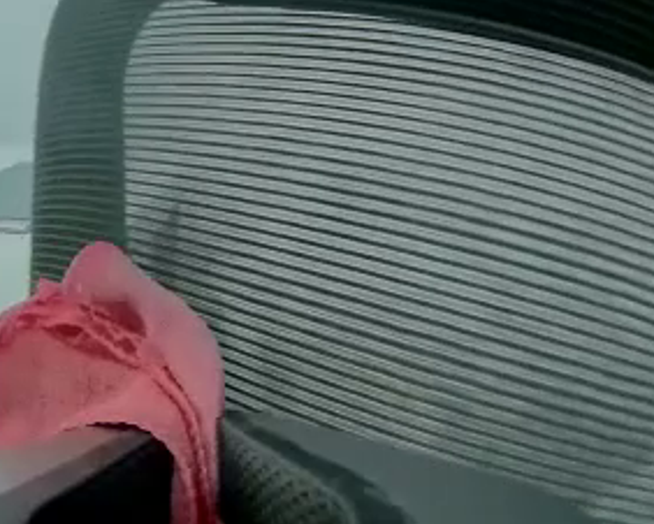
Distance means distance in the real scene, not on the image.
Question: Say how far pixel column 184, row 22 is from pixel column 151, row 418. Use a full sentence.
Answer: Measured point to point, pixel column 184, row 22 and pixel column 151, row 418 are 6.3 inches apart.

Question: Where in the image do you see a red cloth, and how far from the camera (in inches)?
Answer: column 126, row 393, 3.6 inches

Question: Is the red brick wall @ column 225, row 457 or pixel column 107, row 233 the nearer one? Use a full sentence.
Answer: I can't spot any red brick wall.

